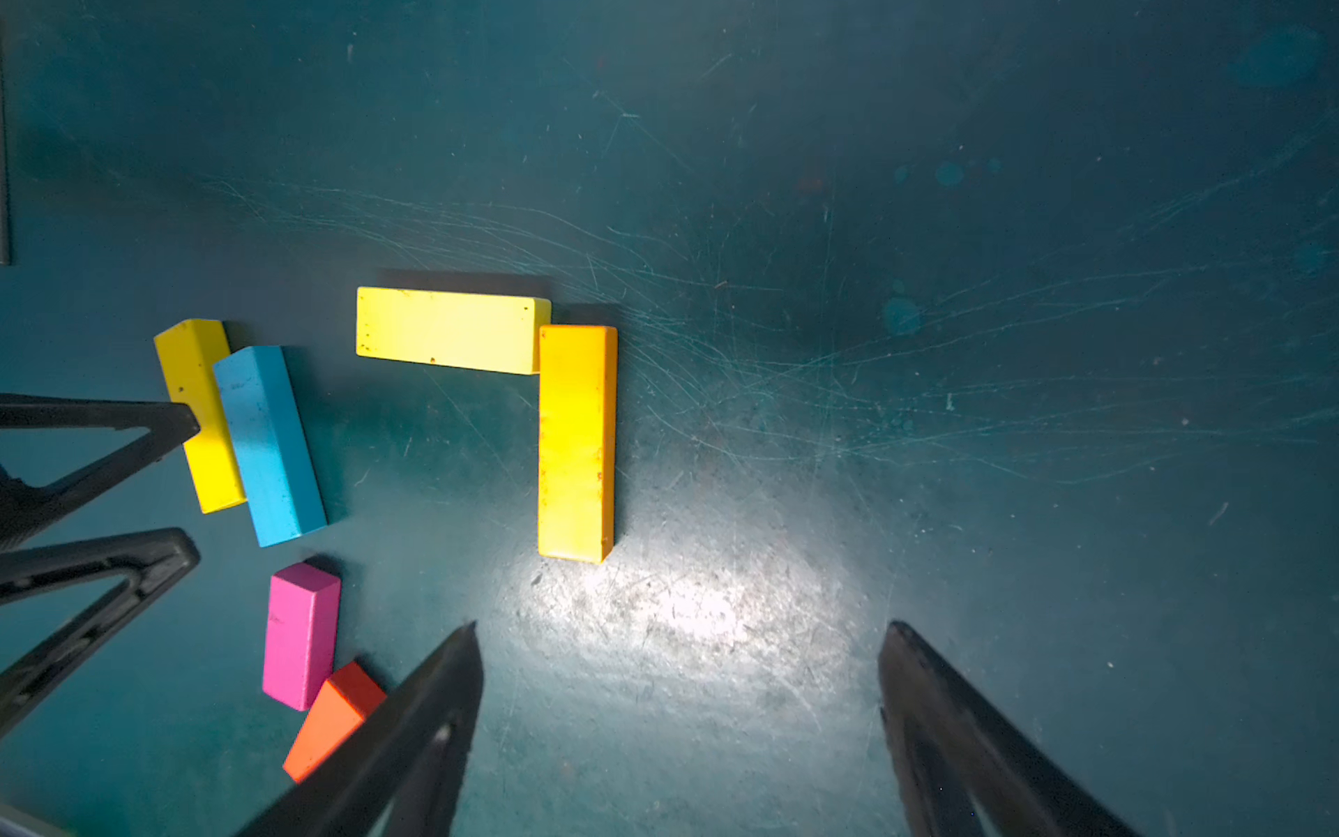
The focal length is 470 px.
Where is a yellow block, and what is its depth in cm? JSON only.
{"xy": [579, 350], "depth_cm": 18.4}
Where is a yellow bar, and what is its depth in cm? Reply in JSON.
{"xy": [420, 326], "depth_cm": 20.1}
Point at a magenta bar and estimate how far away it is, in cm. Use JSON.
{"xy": [304, 591], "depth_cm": 22.9}
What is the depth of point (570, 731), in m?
0.209
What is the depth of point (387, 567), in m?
0.231
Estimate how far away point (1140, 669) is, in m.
0.151
